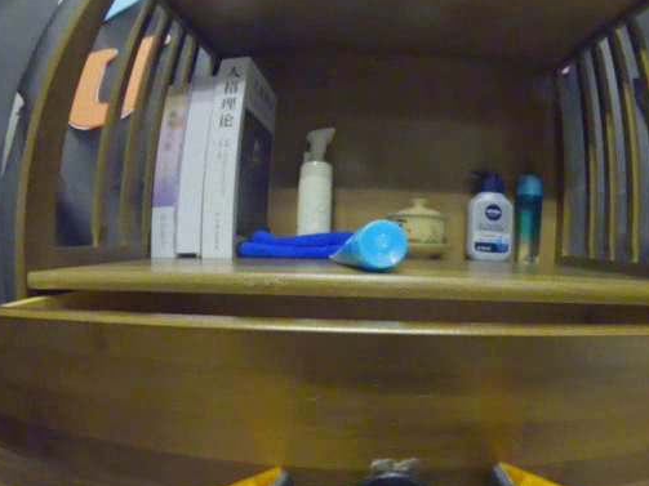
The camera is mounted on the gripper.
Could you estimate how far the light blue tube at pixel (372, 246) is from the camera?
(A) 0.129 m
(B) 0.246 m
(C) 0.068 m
(B)
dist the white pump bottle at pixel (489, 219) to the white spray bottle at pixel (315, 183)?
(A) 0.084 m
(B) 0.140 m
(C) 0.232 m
(C)
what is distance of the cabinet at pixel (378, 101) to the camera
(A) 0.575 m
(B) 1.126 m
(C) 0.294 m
(A)
